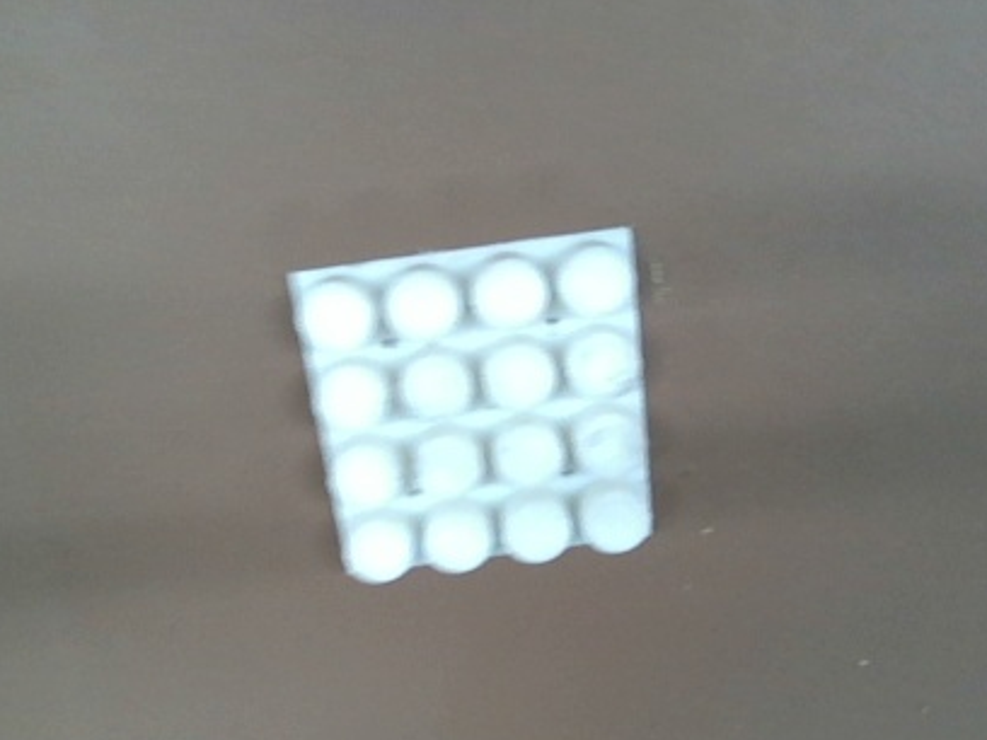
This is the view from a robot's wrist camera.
Find the true width of the block. [inches] A rough figure will do. Tell me briefly. 5 inches or so.
At what distance from the camera does the block appear (inches)? A rough figure will do. Tell me briefly. Depth: 15 inches.
